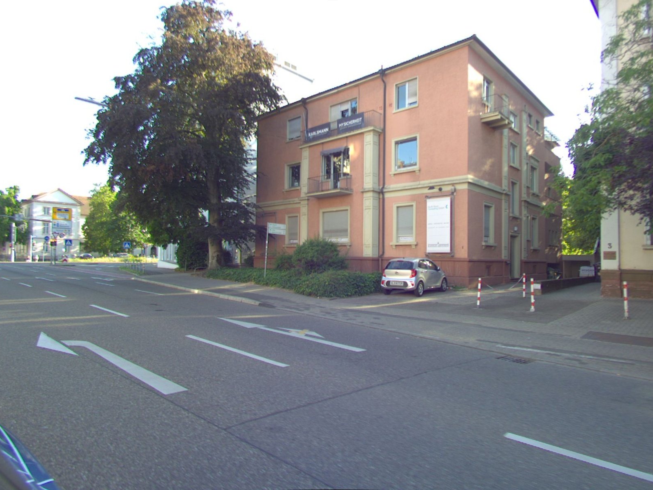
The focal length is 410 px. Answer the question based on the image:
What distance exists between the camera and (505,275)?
21761 mm

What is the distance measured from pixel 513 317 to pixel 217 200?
69.3 feet

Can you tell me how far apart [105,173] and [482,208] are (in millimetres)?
19208

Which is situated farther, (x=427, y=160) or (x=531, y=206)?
(x=531, y=206)

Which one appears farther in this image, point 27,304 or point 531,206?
point 531,206

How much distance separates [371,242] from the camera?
21.7 meters

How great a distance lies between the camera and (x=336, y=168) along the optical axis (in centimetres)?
2714

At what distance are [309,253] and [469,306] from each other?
6898 mm

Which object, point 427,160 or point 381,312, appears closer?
point 381,312

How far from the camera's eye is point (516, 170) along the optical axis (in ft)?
77.7

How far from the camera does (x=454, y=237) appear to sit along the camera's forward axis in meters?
19.1

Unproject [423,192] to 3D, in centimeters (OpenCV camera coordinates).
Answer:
(488, -258, 2038)

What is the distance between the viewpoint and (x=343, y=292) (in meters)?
15.5

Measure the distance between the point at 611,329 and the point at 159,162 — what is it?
20.7 metres

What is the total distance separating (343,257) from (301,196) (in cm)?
663

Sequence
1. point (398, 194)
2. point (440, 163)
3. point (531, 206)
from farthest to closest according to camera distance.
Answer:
point (531, 206), point (398, 194), point (440, 163)

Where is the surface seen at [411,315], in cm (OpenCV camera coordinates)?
(238, 191, 1132)

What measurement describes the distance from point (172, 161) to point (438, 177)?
1339 centimetres

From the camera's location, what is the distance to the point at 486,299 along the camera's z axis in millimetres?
15180

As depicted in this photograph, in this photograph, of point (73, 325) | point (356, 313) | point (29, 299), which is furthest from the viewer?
point (29, 299)

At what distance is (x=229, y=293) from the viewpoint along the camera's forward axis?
1700 cm

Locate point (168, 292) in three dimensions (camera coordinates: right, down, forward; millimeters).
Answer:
(-7324, 2128, 19129)

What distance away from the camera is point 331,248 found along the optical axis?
21.0m
